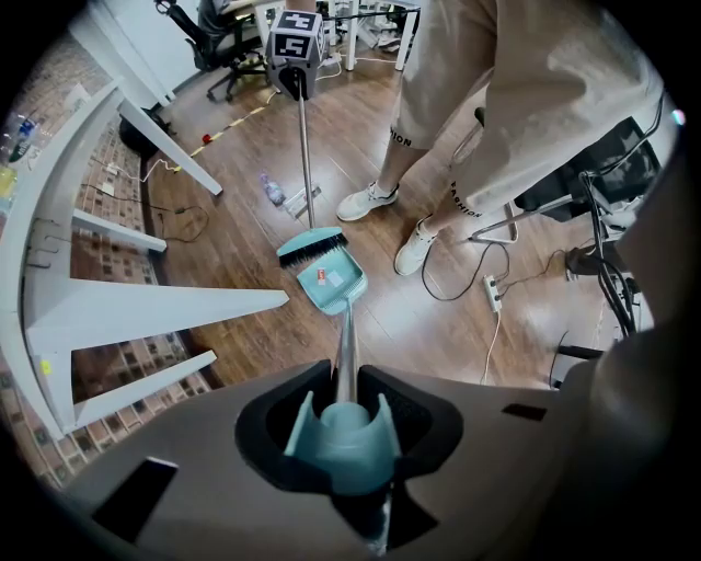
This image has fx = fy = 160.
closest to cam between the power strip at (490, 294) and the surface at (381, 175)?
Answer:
The surface at (381, 175)
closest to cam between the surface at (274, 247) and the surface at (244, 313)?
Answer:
The surface at (244, 313)
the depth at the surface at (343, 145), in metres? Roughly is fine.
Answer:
Around 0.77 m
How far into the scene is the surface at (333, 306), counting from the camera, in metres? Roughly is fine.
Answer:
Around 0.67 m
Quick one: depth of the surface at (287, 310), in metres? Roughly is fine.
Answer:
Around 0.69 m
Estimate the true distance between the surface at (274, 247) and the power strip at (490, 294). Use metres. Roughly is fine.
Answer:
Around 1.11 m
